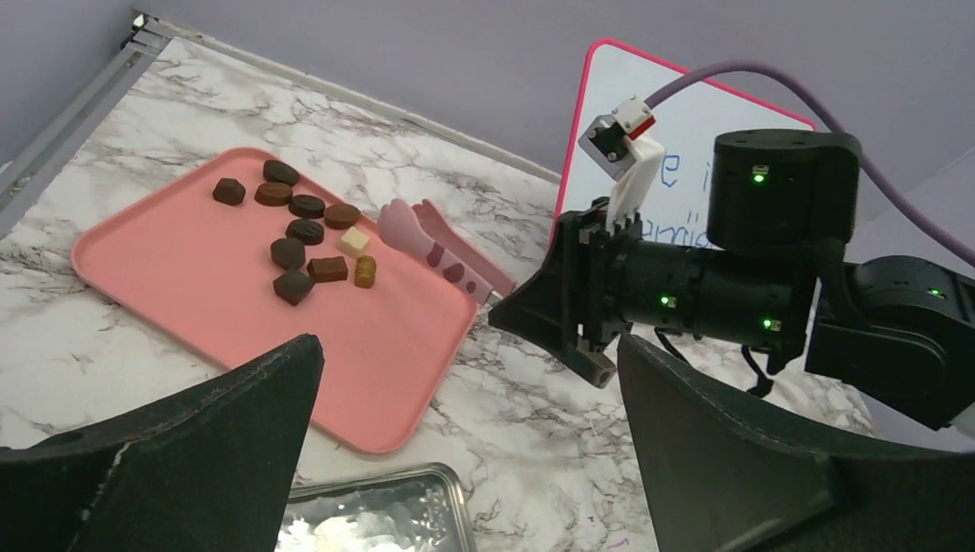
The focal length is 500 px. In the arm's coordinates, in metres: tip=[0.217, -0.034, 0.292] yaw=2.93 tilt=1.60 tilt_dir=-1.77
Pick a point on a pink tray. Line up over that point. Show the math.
Pink tray: at (174, 258)
Where the gripper would land: below the picture
Offset right in the picture ≈ -0.159 m
Offset up in the picture ≈ 0.212 m
Picture right, in the arm's axes = (cos(yaw), sin(yaw)) = (cos(2.93), sin(2.93)) = (-0.978, 0.210)
Picture up, in the arm's axes = (-sin(yaw), cos(yaw)) = (-0.210, -0.978)
Move = offset right * picture right + offset up * picture up = -0.159 * (-0.978, 0.210) + 0.212 * (-0.210, -0.978) = (0.111, -0.241) m
Goal = tip + move = (0.217, -0.034) + (0.111, -0.241) = (0.328, -0.275) m
Length of the move = sqrt(0.111^2 + (-0.241)^2) = 0.265 m
Lined up already (within 0.02 m)? 0.265 >= 0.02, so no
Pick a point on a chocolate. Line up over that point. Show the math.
Chocolate: at (306, 229)
Where the gripper would land: below the picture
Offset right in the picture ≈ -0.067 m
Offset up in the picture ≈ 0.277 m
Picture right, in the arm's axes = (cos(yaw), sin(yaw)) = (cos(2.93), sin(2.93)) = (-0.978, 0.210)
Picture up, in the arm's axes = (-sin(yaw), cos(yaw)) = (-0.210, -0.978)
Move = offset right * picture right + offset up * picture up = -0.067 * (-0.978, 0.210) + 0.277 * (-0.210, -0.978) = (0.007, -0.285) m
Goal = tip + move = (0.217, -0.034) + (0.007, -0.285) = (0.224, -0.319) m
Length of the move = sqrt(0.007^2 + (-0.285)^2) = 0.285 m
Lined up already (within 0.02 m)? 0.285 >= 0.02, so no
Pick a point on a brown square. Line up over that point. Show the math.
Brown square: at (327, 269)
Where the gripper would land: below the picture
Offset right in the picture ≈ -0.037 m
Offset up in the picture ≈ 0.237 m
Picture right, in the arm's axes = (cos(yaw), sin(yaw)) = (cos(2.93), sin(2.93)) = (-0.978, 0.210)
Picture up, in the arm's axes = (-sin(yaw), cos(yaw)) = (-0.210, -0.978)
Move = offset right * picture right + offset up * picture up = -0.037 * (-0.978, 0.210) + 0.237 * (-0.210, -0.978) = (-0.014, -0.240) m
Goal = tip + move = (0.217, -0.034) + (-0.014, -0.240) = (0.203, -0.274) m
Length of the move = sqrt((-0.014)^2 + (-0.240)^2) = 0.240 m
Lined up already (within 0.02 m)? 0.240 >= 0.02, so no
